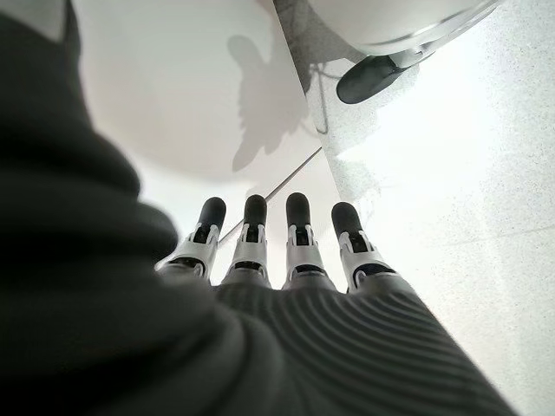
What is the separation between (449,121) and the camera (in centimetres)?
50.3

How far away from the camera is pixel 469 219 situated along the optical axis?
541 millimetres

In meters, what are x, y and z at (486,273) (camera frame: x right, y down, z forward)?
(0.502, 0.137, 0.556)

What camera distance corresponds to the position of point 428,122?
520 mm

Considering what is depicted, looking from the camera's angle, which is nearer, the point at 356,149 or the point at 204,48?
the point at 204,48

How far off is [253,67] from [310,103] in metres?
0.286

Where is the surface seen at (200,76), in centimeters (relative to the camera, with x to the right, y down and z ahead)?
(-5.4, -13.0, 25.0)

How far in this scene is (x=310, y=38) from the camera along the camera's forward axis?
0.545 metres

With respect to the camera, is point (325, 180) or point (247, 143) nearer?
point (247, 143)

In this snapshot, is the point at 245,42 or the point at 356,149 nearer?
the point at 245,42

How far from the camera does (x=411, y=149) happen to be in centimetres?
54.9

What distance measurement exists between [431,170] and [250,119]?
0.445m

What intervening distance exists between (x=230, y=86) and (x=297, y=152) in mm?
160

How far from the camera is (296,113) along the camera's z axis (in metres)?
0.441

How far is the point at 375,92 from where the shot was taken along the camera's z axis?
49.3 centimetres

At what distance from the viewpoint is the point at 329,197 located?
49.7 centimetres

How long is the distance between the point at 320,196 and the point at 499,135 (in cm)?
36.0

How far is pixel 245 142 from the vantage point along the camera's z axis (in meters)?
0.294

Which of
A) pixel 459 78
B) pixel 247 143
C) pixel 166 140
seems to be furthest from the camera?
pixel 459 78

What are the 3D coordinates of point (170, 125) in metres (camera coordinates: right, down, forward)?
(-0.068, -0.068, 0.205)

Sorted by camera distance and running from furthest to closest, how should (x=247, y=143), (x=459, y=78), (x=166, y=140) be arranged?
(x=459, y=78), (x=247, y=143), (x=166, y=140)

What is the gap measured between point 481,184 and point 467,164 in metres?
0.048

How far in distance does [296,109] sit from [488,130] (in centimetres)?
37.1
